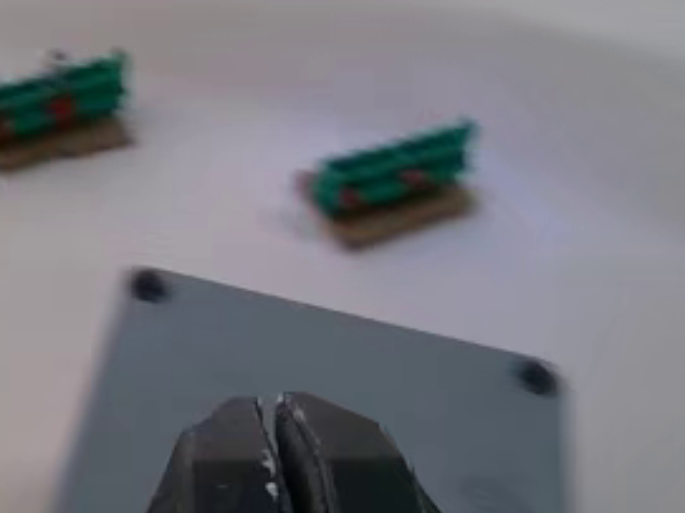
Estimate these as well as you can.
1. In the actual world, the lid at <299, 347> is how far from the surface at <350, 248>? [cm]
About 10.9 centimetres
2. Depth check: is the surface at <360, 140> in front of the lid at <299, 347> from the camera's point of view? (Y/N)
N
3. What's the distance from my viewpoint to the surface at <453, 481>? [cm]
About 15.7 centimetres
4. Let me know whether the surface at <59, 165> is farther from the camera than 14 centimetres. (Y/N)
Y
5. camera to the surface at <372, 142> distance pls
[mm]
About 316 millimetres
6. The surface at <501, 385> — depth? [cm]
About 17.1 centimetres
